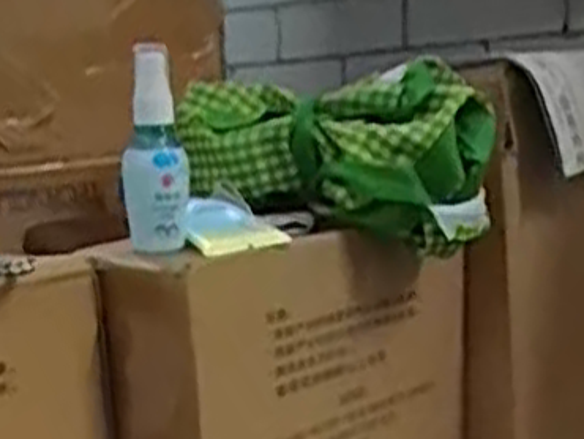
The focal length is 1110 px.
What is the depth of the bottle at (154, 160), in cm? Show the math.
Endpoints: (154, 41), (154, 254)
Actual span ≈ 12.4 cm
Span in the image = 254 − 41 = 213 px
Distance = focal length × actual span ÷ span in the image = 1110 × 12.4 ÷ 213 = 64.6 cm
